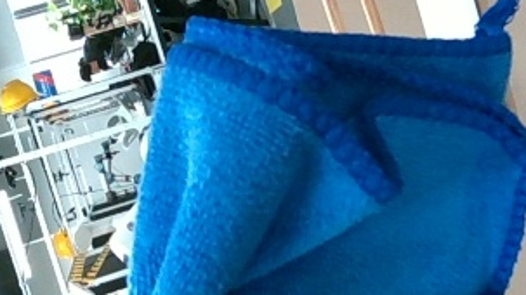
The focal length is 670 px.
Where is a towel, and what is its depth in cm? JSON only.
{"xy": [341, 183], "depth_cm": 13.8}
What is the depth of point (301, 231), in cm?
14.5
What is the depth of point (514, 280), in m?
0.821
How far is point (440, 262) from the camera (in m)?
0.160
